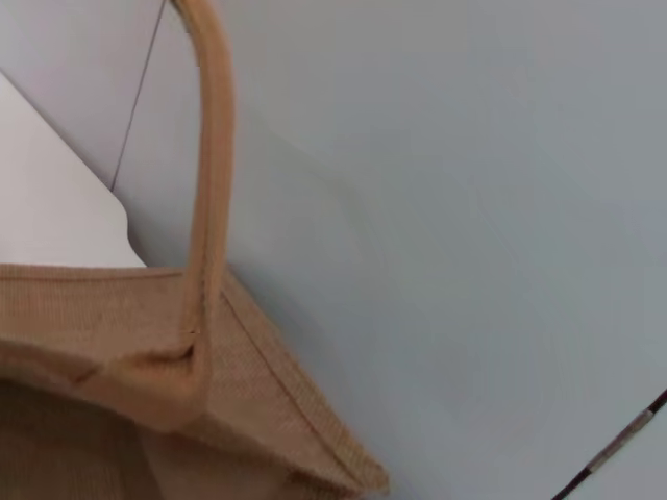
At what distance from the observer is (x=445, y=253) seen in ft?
1.128

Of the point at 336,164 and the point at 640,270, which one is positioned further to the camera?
the point at 336,164

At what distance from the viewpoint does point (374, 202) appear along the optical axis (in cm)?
36.9

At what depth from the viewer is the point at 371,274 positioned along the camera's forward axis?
382mm

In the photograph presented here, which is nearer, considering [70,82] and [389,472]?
[389,472]

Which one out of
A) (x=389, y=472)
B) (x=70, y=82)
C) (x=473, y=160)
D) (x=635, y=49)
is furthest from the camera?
(x=70, y=82)

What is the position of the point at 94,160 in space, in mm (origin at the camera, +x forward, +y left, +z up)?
(552, 214, 79)

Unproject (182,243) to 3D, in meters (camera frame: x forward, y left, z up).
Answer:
(0.500, 0.125, 0.007)

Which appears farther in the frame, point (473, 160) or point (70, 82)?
point (70, 82)

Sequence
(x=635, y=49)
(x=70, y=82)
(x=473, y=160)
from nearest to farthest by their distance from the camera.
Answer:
(x=635, y=49) < (x=473, y=160) < (x=70, y=82)

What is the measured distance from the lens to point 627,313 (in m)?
0.288

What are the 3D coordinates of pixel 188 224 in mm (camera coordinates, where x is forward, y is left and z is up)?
(492, 119, 21)

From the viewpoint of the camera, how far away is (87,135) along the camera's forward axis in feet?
1.813

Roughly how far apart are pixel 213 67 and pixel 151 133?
0.302 ft

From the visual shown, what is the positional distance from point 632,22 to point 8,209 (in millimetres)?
415

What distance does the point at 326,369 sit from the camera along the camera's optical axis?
422mm

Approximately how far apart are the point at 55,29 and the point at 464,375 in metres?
0.452

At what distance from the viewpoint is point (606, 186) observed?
28.3cm

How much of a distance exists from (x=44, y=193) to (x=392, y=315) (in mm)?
298

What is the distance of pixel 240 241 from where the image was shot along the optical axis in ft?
1.499

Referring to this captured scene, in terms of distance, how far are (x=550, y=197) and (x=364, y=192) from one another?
113 mm

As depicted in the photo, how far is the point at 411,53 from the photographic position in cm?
33.5

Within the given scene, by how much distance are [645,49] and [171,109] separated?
331 millimetres
